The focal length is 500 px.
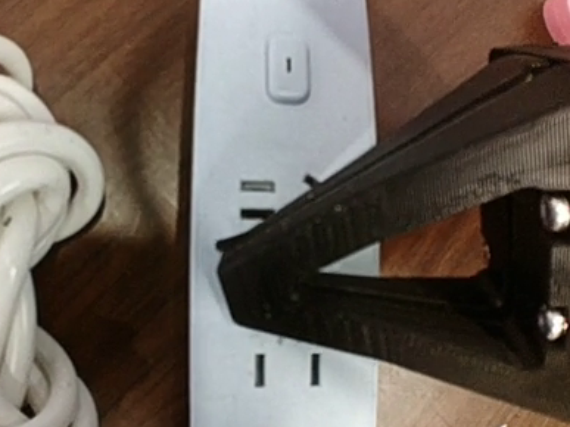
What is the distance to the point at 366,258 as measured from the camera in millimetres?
116

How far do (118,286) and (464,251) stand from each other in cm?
11.5

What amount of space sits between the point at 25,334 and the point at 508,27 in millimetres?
204

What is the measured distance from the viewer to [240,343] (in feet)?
0.34

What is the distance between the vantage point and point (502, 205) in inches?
3.98

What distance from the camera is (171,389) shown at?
0.432 ft

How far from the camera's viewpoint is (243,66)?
11.6 centimetres

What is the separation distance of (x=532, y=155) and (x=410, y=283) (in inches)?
1.88

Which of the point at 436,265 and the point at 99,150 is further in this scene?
the point at 436,265

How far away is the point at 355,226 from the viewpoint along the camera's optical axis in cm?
8.5

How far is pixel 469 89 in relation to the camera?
94 mm

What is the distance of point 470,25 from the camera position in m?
0.18

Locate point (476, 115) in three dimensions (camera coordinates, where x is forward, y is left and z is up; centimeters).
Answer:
(7.9, -3.3, 1.7)

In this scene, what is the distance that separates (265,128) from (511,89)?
55mm

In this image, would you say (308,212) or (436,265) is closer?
(308,212)

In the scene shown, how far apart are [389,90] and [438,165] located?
9.4 centimetres

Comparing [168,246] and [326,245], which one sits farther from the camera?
[168,246]

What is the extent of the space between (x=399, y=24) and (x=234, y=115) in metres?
0.09

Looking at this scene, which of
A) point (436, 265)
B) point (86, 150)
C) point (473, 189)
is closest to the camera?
point (473, 189)

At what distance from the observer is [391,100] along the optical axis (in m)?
0.16

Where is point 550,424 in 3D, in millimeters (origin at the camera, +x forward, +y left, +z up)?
(176, -114, -86)

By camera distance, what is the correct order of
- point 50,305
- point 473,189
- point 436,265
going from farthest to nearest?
point 436,265, point 50,305, point 473,189

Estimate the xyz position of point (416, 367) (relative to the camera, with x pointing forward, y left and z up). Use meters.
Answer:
(0.091, -0.026, -0.029)
